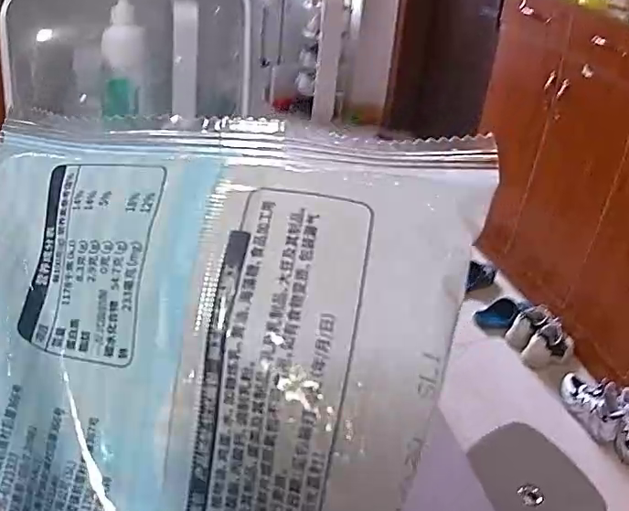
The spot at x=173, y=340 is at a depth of 9 cm.
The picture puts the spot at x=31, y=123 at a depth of 10 cm.
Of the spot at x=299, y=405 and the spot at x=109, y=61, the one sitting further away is the spot at x=109, y=61.
